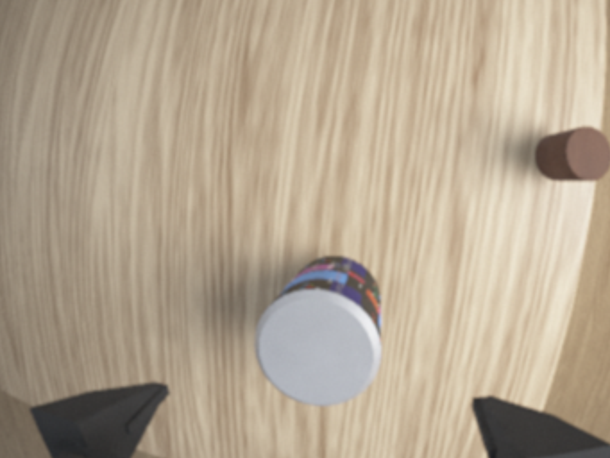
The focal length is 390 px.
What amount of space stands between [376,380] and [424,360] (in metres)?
0.047

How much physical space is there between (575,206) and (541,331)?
0.381 feet

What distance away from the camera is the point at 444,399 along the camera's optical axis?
0.309 meters

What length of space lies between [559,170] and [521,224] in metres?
0.061

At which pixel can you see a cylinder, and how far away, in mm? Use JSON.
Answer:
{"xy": [575, 154], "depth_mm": 213}

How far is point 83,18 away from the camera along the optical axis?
1.106 ft

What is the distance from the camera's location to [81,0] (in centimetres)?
33.6

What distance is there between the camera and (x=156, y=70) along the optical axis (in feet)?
1.066

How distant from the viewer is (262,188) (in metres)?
0.317

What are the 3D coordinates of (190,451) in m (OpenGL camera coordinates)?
(-0.139, -0.238, -0.370)

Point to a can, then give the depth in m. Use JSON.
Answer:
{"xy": [322, 333], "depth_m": 0.206}

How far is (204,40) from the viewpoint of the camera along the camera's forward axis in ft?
1.028

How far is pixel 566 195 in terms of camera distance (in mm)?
268

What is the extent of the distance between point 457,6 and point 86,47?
1.187 ft

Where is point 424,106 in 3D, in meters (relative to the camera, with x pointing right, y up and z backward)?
(0.091, 0.098, -0.285)

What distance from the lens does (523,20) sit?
258mm
